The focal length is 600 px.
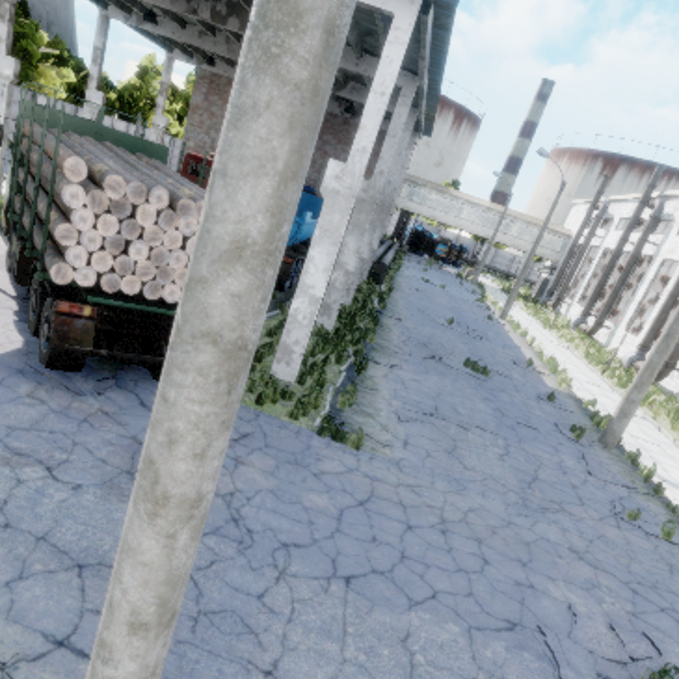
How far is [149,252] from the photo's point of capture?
31.9 ft

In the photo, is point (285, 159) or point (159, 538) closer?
point (285, 159)

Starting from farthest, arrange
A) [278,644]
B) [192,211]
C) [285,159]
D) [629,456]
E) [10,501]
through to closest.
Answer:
[629,456]
[192,211]
[10,501]
[278,644]
[285,159]

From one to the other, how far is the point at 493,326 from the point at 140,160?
2772cm

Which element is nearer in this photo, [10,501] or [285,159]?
[285,159]

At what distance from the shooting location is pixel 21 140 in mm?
12448

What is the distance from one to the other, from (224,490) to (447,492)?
15.4ft

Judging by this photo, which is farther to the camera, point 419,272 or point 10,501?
point 419,272

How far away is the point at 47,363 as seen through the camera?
9931 millimetres

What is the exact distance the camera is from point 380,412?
14.4 metres

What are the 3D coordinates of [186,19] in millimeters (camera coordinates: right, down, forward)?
(-6063, -12091, 25126)

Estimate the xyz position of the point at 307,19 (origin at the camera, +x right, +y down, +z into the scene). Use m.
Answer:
(-0.13, -1.13, 2.39)

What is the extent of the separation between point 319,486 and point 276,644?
3.87 metres

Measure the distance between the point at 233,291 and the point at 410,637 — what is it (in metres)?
5.70

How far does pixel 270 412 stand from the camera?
12.0 meters

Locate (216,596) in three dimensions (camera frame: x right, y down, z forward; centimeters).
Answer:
(-138, 288, 619)

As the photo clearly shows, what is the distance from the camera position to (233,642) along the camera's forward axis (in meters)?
5.61

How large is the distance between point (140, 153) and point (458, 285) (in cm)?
4456

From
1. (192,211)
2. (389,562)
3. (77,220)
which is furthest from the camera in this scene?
(192,211)

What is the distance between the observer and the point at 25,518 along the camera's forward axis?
249 inches

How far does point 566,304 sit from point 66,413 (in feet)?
189

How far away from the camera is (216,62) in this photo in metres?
32.5

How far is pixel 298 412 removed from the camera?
11.9 metres
